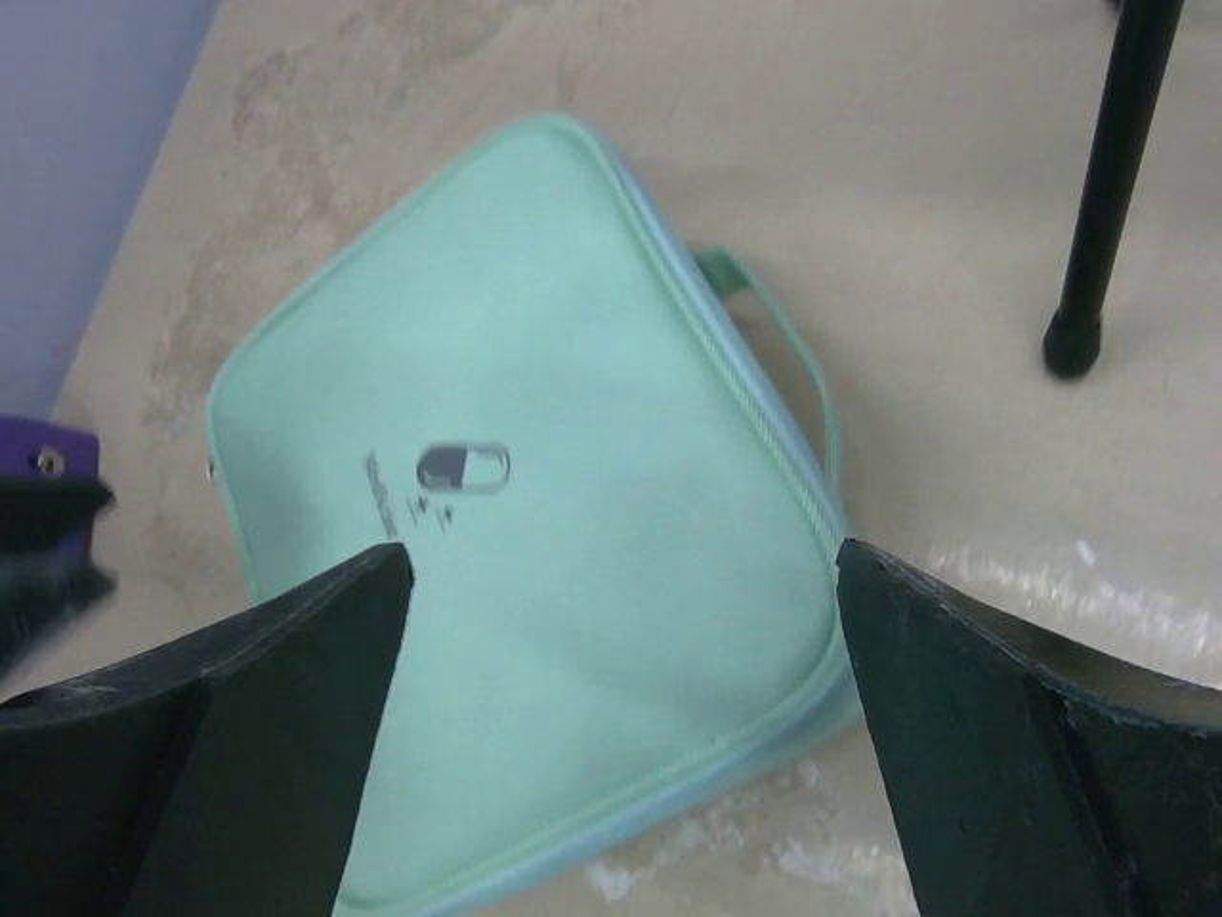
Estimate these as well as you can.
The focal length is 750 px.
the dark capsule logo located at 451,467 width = 2 centimeters
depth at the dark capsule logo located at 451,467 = 27 centimeters
